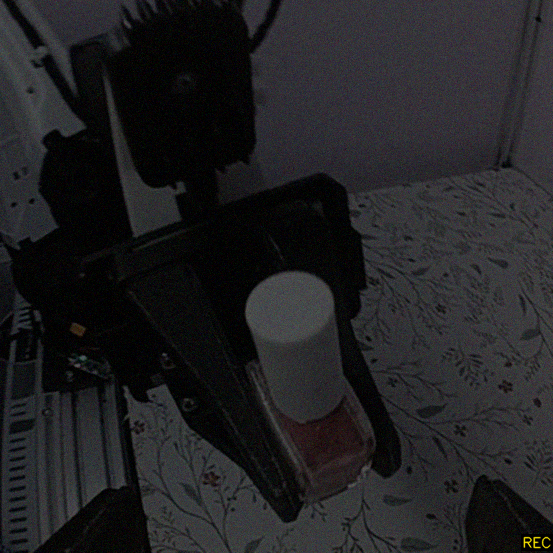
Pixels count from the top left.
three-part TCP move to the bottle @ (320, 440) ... Right: 5 millimeters, up: 5 millimeters, forward: 17 millimeters
